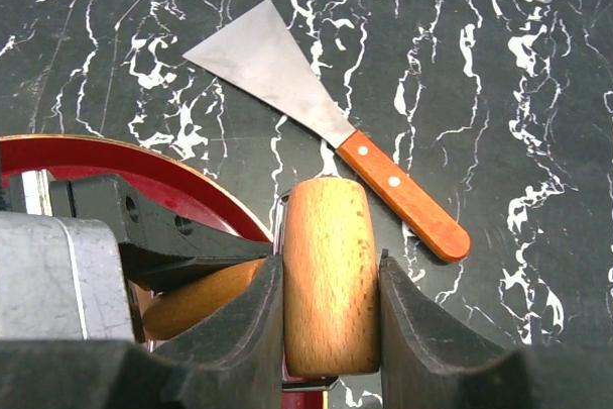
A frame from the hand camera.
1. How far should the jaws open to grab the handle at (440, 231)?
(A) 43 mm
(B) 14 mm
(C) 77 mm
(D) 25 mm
(D) 25 mm
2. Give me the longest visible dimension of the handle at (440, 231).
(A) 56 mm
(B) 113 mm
(B) 113 mm
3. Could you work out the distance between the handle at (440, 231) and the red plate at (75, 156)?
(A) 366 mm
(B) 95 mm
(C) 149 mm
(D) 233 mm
(D) 233 mm
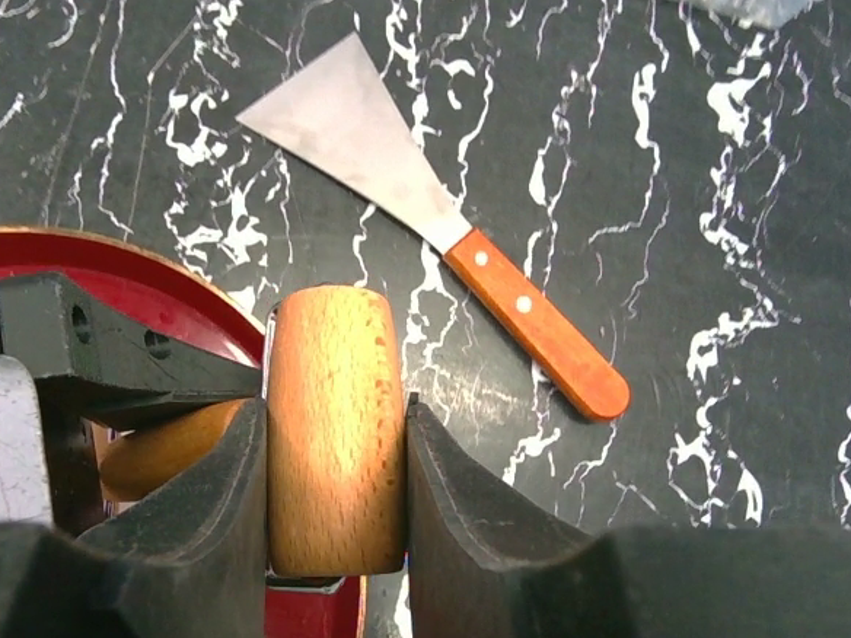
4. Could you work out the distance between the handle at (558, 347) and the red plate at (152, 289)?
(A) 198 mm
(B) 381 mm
(A) 198 mm
